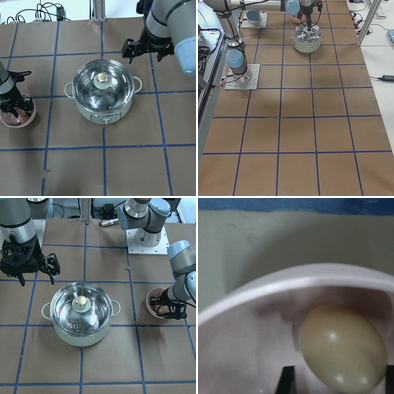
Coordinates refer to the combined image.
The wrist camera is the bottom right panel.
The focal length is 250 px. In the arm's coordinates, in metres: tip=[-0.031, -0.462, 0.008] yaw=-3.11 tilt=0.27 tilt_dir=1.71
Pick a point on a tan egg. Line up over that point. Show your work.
Tan egg: at (342, 349)
Going straight down, the gripper lands at: (336, 362)
Error right in the image ≈ -0.001 m
Error up in the image ≈ 0.040 m
Image right, in the arm's axes = (cos(yaw), sin(yaw)) = (cos(-3.11), sin(-3.11)) = (-1.000, -0.032)
Image up, in the arm's axes = (-sin(yaw), cos(yaw)) = (0.032, -1.000)
Move = error right · image right + error up · image up = -0.001 · (-1.000, -0.032) + 0.040 · (0.032, -1.000) = (0.002, -0.040) m
Target = tip + move = (-0.031, -0.462) + (0.002, -0.040) = (-0.029, -0.502) m
Length of the move = √(0.002² + (-0.040)²) = 0.040 m
Lined up before moving (within 0.02 m)? 0.040 ≥ 0.02, so no
